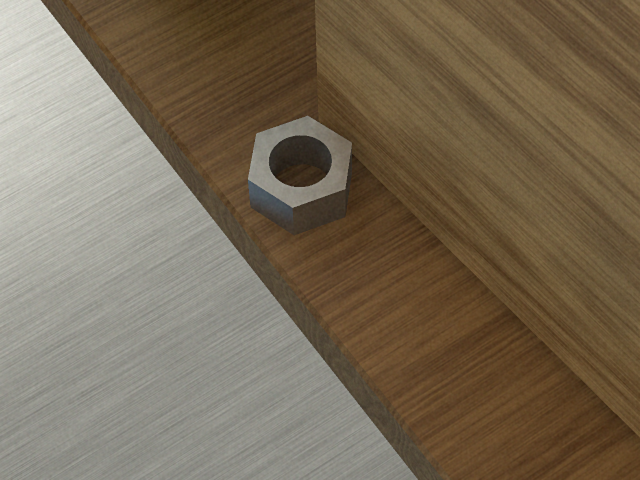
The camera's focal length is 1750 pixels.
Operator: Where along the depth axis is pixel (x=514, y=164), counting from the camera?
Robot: 0.599 m
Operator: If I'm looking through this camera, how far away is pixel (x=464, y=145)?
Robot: 0.622 m
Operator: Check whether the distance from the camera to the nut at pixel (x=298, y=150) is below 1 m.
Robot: yes
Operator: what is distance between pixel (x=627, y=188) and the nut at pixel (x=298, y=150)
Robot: 0.191 m
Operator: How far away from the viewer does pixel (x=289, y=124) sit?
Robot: 0.698 m
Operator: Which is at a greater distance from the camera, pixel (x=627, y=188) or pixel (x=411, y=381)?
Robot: pixel (x=411, y=381)
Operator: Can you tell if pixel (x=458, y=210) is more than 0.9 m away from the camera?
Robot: no
